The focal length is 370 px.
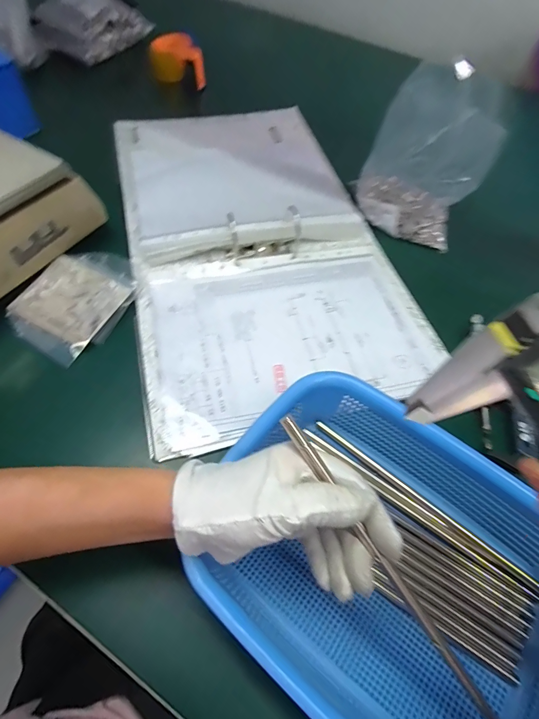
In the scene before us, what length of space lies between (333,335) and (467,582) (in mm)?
269

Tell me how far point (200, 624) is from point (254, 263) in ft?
1.303

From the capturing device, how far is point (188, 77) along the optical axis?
2.346ft

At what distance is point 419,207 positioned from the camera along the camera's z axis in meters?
0.526

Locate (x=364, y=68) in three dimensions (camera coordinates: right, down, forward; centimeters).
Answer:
(17.3, -52.9, 66.6)

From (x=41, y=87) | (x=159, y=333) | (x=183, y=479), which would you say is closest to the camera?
(x=183, y=479)

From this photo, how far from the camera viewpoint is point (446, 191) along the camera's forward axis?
19.39 inches

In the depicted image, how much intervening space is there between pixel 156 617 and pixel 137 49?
3.457 ft

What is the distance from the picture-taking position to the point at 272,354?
1.358 feet

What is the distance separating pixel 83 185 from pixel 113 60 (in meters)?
0.575

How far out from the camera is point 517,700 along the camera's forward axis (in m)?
0.264

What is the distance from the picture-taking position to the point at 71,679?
36.4cm

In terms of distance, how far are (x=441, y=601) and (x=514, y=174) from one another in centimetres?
105.9

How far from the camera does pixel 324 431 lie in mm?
378

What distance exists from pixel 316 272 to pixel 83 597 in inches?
16.62

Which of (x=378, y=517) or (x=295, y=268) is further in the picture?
(x=295, y=268)

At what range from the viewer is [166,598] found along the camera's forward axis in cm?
33.1

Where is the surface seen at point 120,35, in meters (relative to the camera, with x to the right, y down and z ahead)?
(-0.310, -0.675, 0.765)

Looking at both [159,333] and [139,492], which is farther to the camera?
[159,333]

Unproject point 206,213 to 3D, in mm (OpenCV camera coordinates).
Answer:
(-92, -212, 533)

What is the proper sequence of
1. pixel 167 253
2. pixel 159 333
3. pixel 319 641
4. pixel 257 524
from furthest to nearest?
pixel 167 253 → pixel 159 333 → pixel 319 641 → pixel 257 524

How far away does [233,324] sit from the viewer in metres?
0.432

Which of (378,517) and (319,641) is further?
(319,641)
